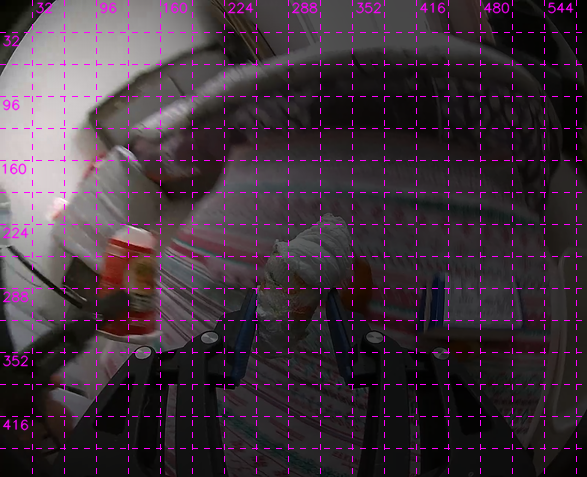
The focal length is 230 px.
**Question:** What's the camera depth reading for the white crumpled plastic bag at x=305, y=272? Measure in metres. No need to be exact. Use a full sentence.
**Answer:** The scene depth at the white crumpled plastic bag at x=305, y=272 is 0.11 m.

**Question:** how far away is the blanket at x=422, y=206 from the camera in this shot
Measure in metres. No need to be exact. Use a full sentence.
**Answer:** The blanket at x=422, y=206 lies at roughly 0.24 m from the camera.

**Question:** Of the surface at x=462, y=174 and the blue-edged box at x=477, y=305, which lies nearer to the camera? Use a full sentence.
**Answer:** Measured from the camera, the closer of the surface at x=462, y=174 and the blue-edged box at x=477, y=305 is the blue-edged box at x=477, y=305.

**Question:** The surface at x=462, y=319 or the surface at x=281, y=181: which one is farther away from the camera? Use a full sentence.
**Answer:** Of the surface at x=462, y=319 and the surface at x=281, y=181, the camera is farther from the surface at x=281, y=181.

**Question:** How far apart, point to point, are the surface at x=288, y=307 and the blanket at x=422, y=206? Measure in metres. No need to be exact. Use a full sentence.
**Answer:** As the crow flies, the surface at x=288, y=307 to the blanket at x=422, y=206 is 0.22 m.

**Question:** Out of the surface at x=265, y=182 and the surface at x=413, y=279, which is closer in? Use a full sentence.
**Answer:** Between the surface at x=265, y=182 and the surface at x=413, y=279, the one that comes first in depth is the surface at x=413, y=279.

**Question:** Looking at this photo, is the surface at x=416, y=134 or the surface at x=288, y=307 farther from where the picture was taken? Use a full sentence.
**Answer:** Measured from the camera, the farther of the surface at x=416, y=134 and the surface at x=288, y=307 is the surface at x=416, y=134.

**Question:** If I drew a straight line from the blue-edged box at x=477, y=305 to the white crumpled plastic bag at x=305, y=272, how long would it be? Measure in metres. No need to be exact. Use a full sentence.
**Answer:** The straight-line distance between the blue-edged box at x=477, y=305 and the white crumpled plastic bag at x=305, y=272 is 0.16 m.

